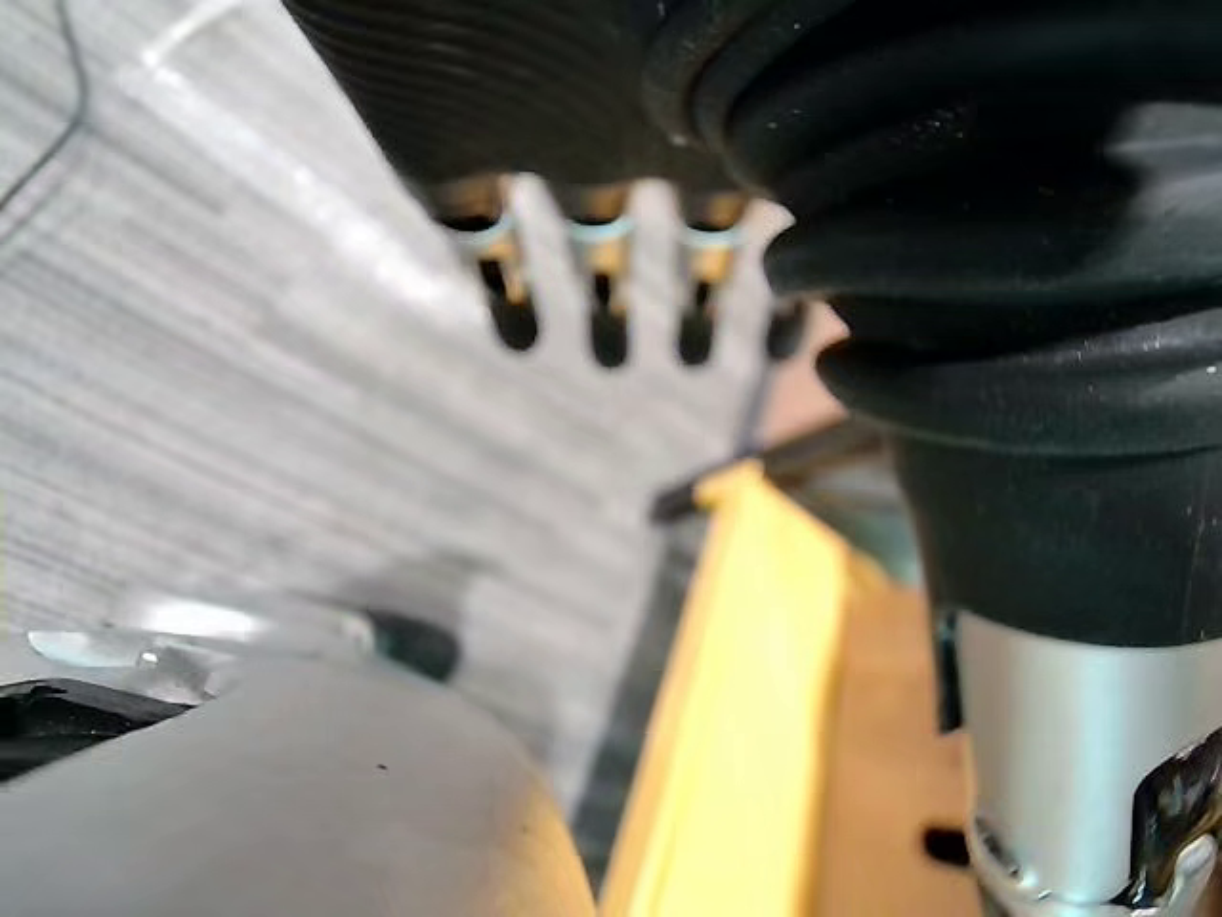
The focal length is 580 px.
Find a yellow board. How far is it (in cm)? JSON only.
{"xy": [718, 831], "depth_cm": 45.6}
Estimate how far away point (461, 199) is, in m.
0.104
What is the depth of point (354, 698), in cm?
11.9
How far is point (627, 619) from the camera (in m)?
0.690
